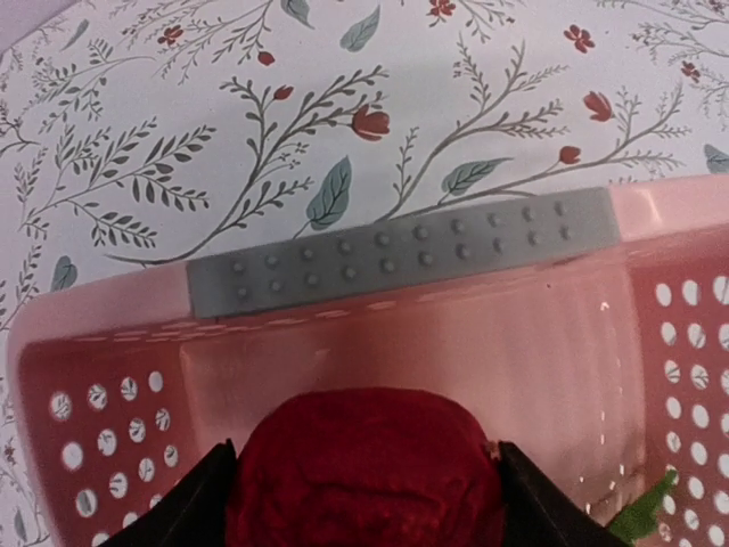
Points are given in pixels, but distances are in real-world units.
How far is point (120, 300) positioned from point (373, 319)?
0.093 m

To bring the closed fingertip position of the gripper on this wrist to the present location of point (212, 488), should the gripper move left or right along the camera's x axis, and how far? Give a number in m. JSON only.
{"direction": "left", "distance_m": 0.031}

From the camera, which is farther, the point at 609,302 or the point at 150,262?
the point at 150,262

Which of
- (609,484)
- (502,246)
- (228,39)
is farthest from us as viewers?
(228,39)

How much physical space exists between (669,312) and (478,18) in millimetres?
152

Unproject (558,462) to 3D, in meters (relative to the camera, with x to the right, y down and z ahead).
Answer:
(0.080, 0.079, 0.131)

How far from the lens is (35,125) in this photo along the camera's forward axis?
0.174 metres

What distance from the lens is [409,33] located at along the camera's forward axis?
0.509 feet

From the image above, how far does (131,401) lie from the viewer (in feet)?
0.371

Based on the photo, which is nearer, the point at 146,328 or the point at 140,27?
the point at 146,328

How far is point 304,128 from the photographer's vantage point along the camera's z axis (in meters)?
0.155

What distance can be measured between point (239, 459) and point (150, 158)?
0.476 feet

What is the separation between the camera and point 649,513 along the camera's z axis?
0.350 feet

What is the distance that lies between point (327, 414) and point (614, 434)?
0.424ft

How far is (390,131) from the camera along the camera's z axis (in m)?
0.152

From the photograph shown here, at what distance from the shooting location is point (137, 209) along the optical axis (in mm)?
160

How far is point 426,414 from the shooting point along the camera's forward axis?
81 mm

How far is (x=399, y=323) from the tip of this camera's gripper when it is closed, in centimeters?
6.0

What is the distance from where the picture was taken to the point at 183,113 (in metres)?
0.162

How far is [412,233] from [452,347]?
88 mm

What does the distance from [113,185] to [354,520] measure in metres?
0.180

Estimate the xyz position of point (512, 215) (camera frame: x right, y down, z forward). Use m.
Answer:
(0.025, -0.009, 0.062)

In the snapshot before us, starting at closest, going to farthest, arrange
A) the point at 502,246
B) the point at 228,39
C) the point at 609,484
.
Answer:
the point at 502,246 → the point at 609,484 → the point at 228,39

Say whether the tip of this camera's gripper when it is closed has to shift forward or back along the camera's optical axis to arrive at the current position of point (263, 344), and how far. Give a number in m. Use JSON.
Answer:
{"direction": "forward", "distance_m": 0.053}

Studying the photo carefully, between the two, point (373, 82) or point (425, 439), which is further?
point (373, 82)

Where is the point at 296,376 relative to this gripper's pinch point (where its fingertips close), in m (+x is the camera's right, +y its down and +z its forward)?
(-0.025, -0.010, 0.051)

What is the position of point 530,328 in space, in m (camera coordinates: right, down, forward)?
(0.064, 0.023, 0.137)
